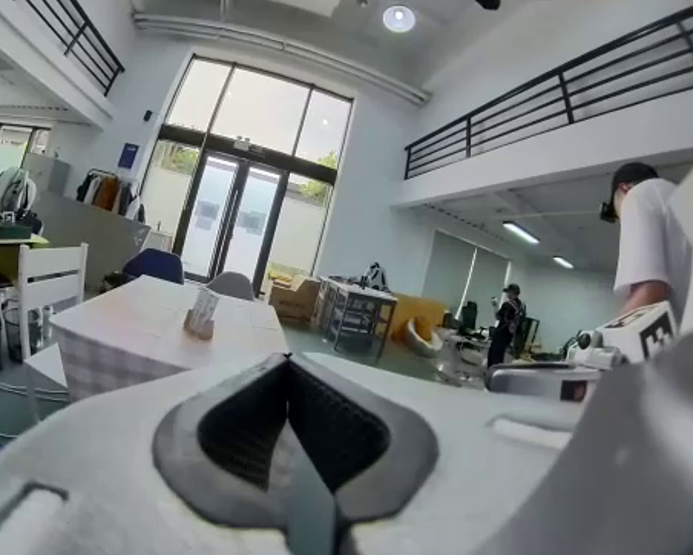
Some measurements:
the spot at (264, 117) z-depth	361 centimeters
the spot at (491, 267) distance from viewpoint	639 centimeters
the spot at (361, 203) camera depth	436 centimeters
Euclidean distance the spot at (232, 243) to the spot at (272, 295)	142 centimeters
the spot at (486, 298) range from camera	649 centimeters
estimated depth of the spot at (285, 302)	336 centimeters
